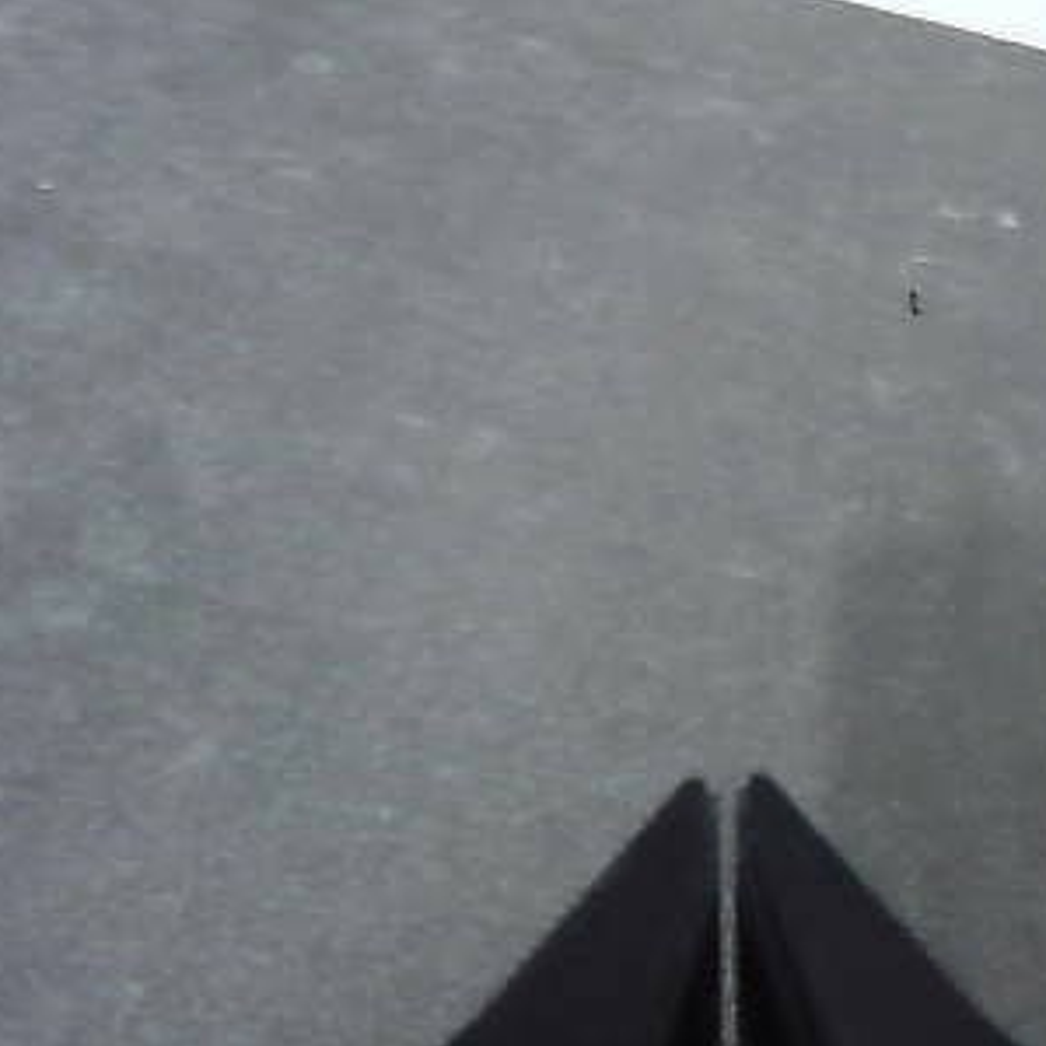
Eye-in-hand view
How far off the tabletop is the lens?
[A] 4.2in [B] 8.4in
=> [B] 8.4in
